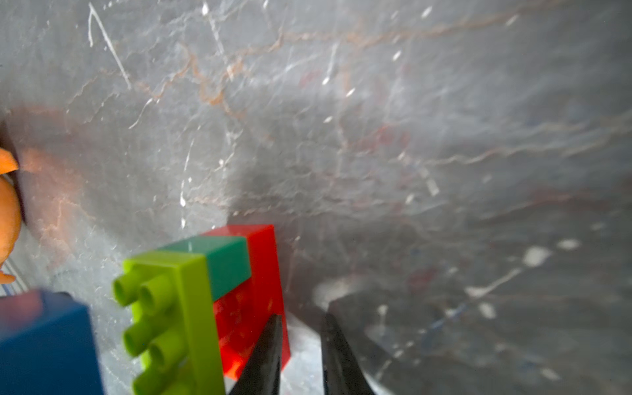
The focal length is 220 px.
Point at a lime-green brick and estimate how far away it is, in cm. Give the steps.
Location: (163, 284)
Endpoints: (125, 331), (214, 318)
Size in pixels = √((214 - 125)² + (331 - 318)²) = 90 px
Actual size ≈ 2.7 cm
Distance = focal length × actual size / size in pixels = 220 × 2.7 / 90 = 6.6 cm
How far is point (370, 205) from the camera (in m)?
0.082
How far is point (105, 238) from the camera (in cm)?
18.7
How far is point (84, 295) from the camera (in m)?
0.226
